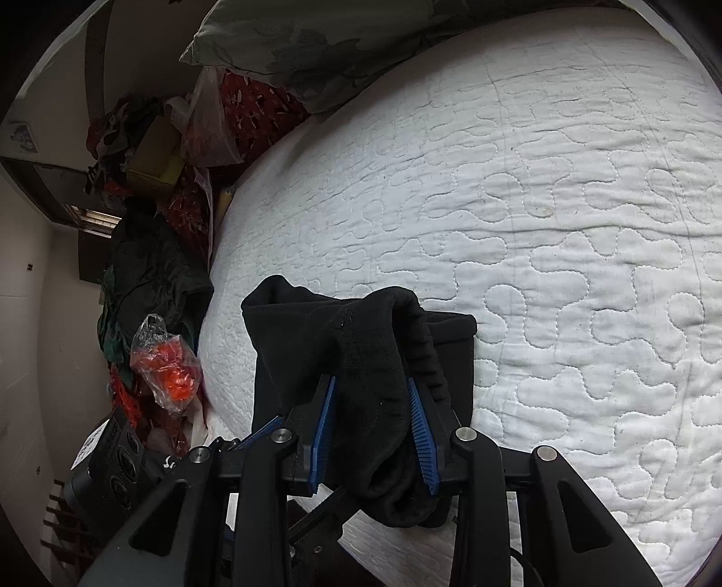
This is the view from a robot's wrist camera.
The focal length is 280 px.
1. Point (234, 230) is it farther from camera than the pants located at (379, 370)?
Yes
2. The orange bag located at (167, 370) is it farther from camera than point (297, 311)?
Yes
3. Point (154, 307) is it farther from camera than point (288, 487)?
Yes
